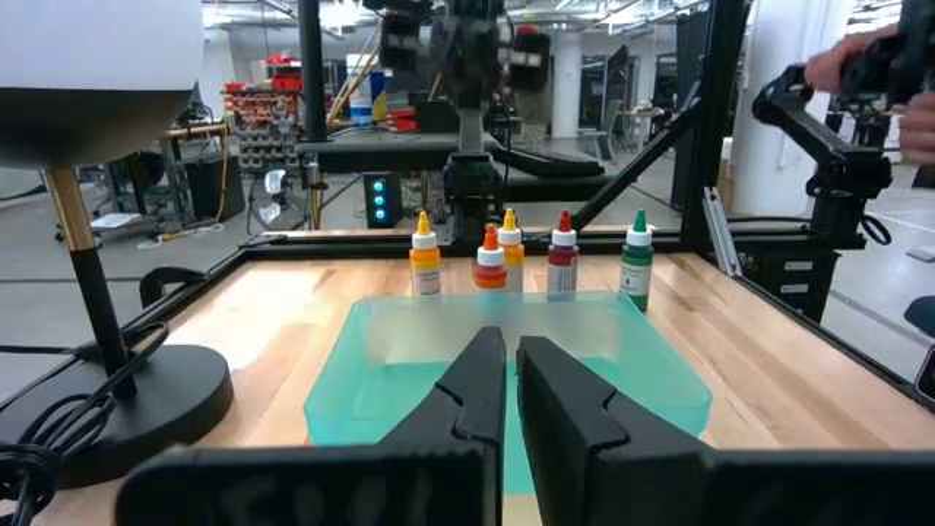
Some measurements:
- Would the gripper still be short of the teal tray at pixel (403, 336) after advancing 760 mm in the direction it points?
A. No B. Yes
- A
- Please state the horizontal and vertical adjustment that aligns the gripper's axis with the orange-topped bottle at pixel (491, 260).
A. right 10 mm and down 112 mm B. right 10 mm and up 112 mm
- A
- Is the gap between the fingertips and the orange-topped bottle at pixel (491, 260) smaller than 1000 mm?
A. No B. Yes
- B
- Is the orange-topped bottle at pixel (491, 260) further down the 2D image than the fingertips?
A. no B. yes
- A
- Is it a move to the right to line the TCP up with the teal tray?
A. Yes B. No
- B
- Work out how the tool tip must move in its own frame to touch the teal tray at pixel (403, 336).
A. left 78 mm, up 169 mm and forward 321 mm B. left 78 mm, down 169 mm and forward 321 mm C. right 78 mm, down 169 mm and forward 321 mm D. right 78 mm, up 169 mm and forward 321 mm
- B
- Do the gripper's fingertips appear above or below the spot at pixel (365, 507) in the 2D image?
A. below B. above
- B
